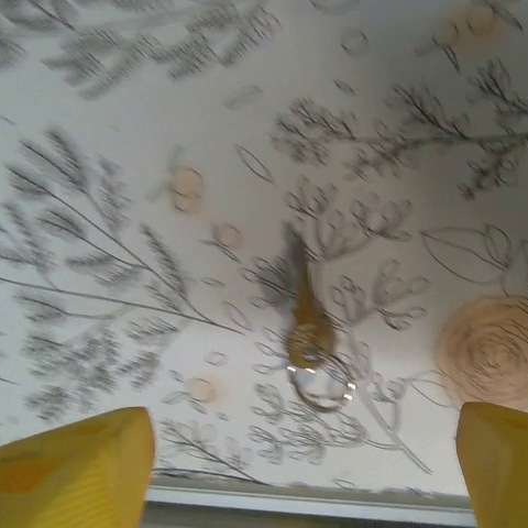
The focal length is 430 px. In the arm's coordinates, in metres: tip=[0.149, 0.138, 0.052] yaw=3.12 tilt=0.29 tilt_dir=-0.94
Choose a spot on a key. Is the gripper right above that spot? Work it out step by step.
Key: pixel (305, 303)
Going straight down, the gripper lands at: (328, 348)
Offset right in the picture ≈ -0.006 m
Offset up in the picture ≈ 0.015 m
Picture right, in the arm's axes = (cos(yaw), sin(yaw)) = (cos(3.12), sin(3.12)) = (-1.000, 0.022)
Picture up, in the arm's axes = (-sin(yaw), cos(yaw)) = (-0.022, -1.000)
Move = offset right × picture right + offset up × picture up = -0.006 × (-1.000, 0.022) + 0.015 × (-0.022, -1.000) = (0.006, -0.015) m
Target = tip + move = (0.149, 0.138) + (0.006, -0.015) = (0.155, 0.123) m
Length of the move = √(0.006² + (-0.015)²) = 0.016 m
Lined up (within 0.02 m)? 0.016 < 0.02, so yes
